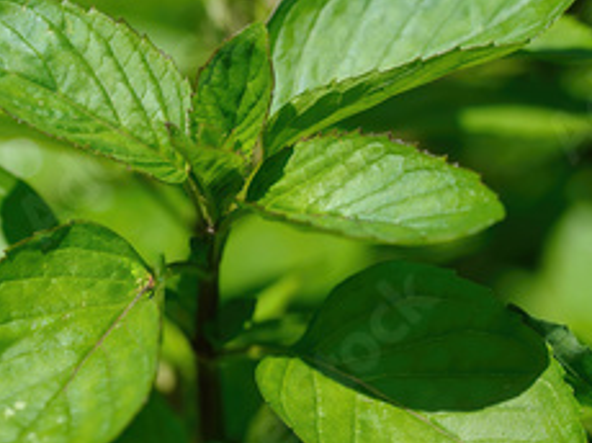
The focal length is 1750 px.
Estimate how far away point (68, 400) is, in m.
0.202
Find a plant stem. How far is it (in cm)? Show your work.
Pixel: (209, 330)
Opposite edges: (207, 222), (209, 441)
Size in the image = √((209 - 207)² + (441 - 222)²) = 219 px
Actual size ≈ 2.8 cm
Distance = focal length × actual size / size in the image = 1750 × 2.8 / 219 = 22.4 cm
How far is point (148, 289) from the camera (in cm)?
21.0
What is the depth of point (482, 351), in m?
0.214
